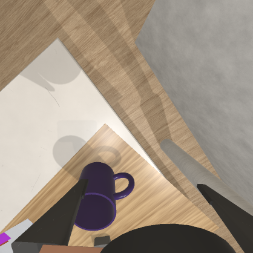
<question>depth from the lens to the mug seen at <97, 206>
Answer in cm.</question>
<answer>About 24.1 centimetres from the camera.</answer>
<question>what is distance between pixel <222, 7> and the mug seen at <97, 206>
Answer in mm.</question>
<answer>The distance is about 446 millimetres.</answer>
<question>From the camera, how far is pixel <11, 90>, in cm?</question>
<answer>21.2 centimetres, roughly.</answer>
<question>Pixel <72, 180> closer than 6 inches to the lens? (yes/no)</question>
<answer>no</answer>
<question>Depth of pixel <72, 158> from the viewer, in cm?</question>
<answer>The camera is 25.6 centimetres from pixel <72, 158>.</answer>
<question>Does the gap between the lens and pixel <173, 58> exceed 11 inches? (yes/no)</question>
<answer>yes</answer>
